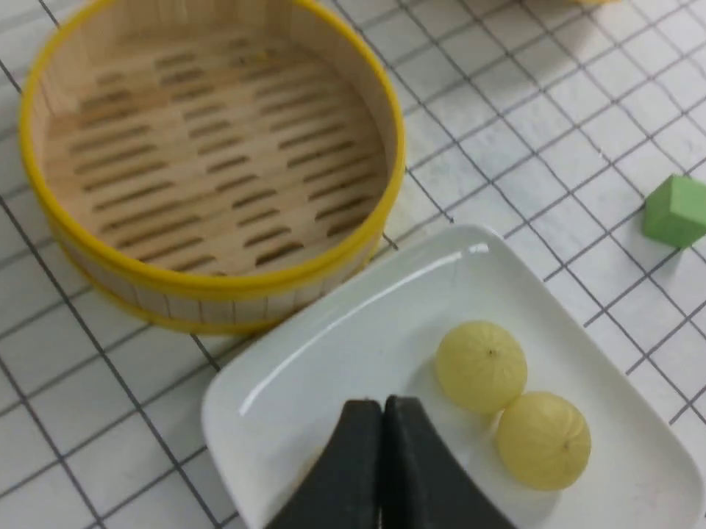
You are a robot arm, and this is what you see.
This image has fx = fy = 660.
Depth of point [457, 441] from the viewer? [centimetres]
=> 39.4 cm
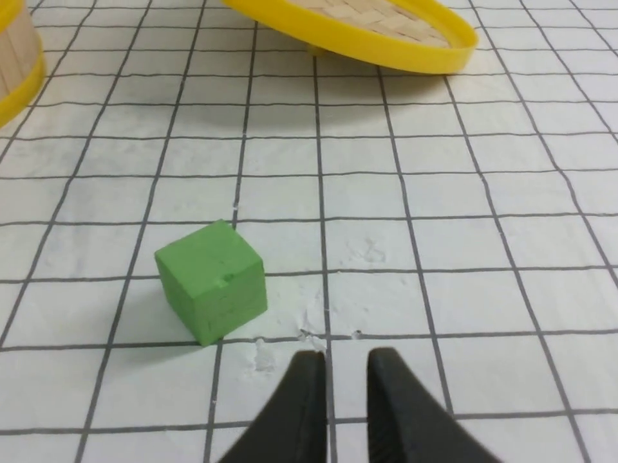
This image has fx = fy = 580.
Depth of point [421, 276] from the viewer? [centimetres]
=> 28.2 cm
